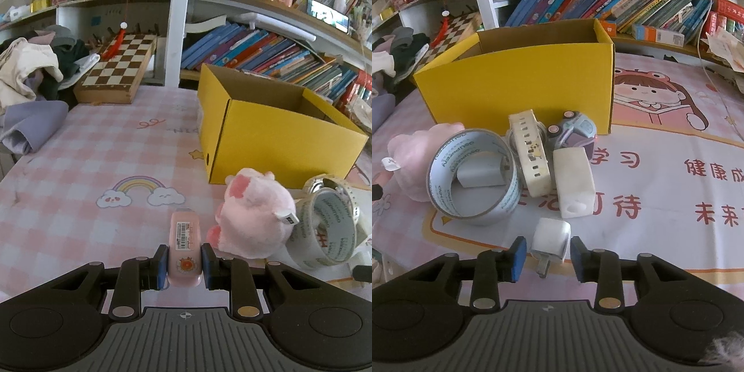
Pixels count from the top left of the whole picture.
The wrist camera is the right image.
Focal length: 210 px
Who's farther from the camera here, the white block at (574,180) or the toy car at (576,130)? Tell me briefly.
Farther: the toy car

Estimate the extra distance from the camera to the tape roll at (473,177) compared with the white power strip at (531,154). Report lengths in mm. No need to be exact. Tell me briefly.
38 mm more distance.

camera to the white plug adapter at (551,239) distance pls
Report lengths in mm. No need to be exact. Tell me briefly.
Maybe 139 mm.

